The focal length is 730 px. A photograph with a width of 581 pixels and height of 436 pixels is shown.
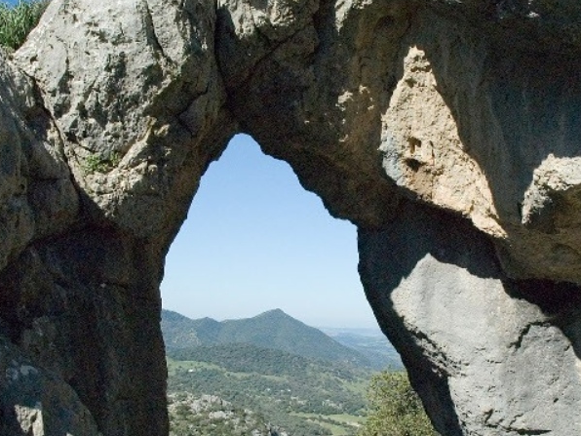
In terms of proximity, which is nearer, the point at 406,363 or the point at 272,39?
the point at 272,39

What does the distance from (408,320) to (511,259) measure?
1816mm

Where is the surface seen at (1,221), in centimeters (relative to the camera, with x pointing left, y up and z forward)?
(329, -5, 833)

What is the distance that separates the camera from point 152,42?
373 inches

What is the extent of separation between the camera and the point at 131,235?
1030 centimetres

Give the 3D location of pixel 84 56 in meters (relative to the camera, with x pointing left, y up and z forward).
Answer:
(2.63, 2.06, 9.42)

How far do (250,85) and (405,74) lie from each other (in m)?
2.21

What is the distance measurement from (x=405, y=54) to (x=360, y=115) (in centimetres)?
102

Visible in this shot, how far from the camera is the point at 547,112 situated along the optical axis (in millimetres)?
8535

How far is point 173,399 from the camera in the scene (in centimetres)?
5447

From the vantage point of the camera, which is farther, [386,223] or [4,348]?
[386,223]

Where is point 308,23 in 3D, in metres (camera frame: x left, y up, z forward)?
(-0.24, 2.63, 10.08)

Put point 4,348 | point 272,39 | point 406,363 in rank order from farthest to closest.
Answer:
point 406,363 > point 272,39 > point 4,348

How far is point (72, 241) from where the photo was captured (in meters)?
9.86

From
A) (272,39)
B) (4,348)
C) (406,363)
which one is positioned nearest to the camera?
(4,348)

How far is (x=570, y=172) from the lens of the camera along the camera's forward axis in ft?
27.1

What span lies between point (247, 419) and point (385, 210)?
152ft

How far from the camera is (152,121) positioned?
9.63m

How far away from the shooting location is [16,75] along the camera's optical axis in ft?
31.0

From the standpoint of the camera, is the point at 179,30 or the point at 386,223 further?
the point at 386,223

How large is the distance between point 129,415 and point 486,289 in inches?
218

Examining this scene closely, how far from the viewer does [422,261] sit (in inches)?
437

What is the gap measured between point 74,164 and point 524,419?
23.0 feet
